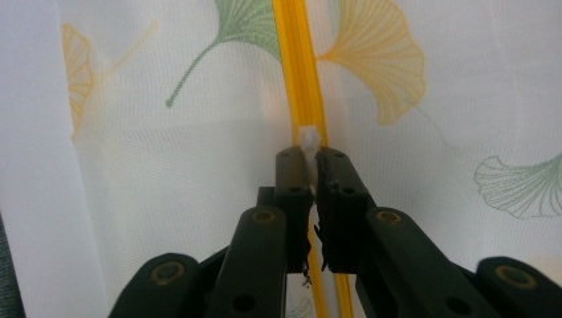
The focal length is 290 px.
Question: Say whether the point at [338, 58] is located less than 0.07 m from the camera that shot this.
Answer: No

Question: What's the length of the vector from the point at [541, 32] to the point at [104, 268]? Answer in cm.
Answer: 22.4 cm

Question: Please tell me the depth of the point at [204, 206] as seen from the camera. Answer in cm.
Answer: 12.9 cm

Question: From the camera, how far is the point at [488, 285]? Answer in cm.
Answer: 5.5 cm

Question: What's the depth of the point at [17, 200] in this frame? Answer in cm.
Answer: 11.8 cm

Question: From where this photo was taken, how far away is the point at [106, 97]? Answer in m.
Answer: 0.119 m

